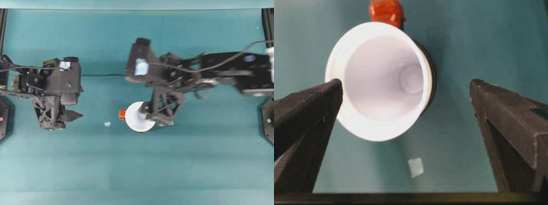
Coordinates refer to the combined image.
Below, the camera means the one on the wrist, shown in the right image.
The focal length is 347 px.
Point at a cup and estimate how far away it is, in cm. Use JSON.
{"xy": [380, 85], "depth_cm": 29.2}
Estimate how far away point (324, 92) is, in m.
0.102
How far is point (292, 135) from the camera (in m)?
0.080
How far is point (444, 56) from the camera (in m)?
0.323
